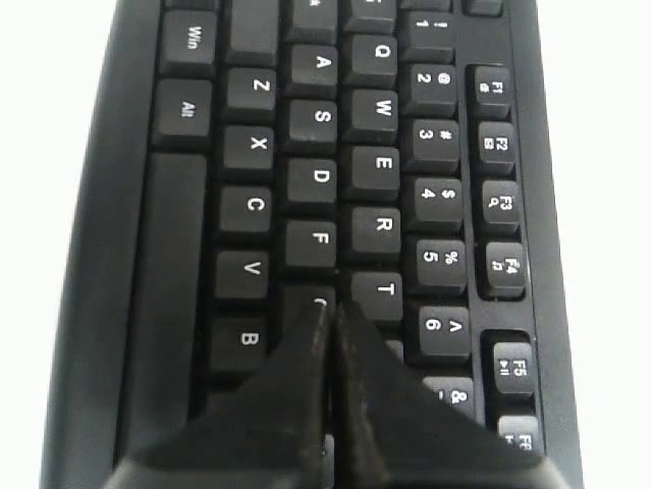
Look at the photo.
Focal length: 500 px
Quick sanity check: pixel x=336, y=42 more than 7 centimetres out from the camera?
Yes.
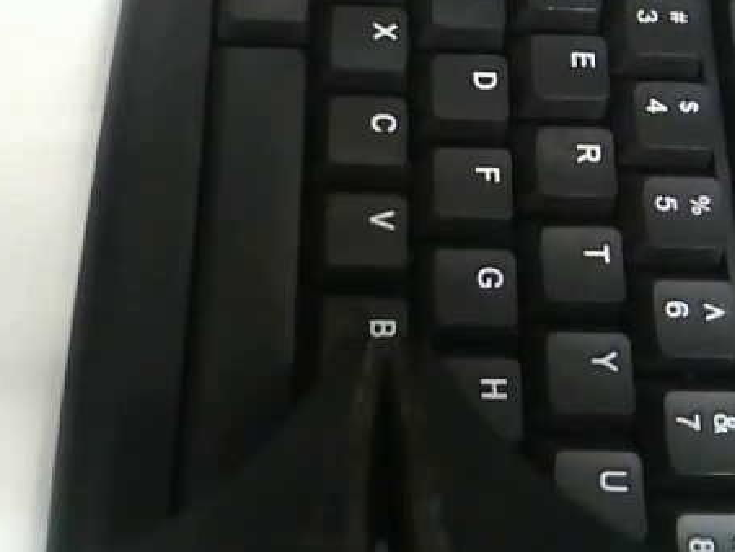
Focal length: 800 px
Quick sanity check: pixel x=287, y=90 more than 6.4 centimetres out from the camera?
Yes.
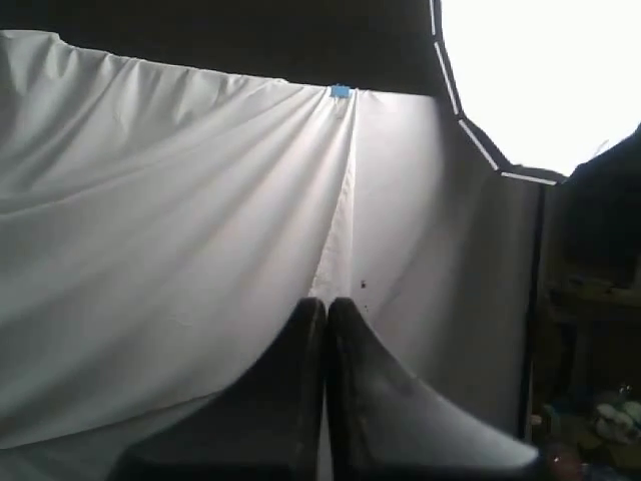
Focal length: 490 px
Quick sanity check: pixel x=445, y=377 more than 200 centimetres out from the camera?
No.
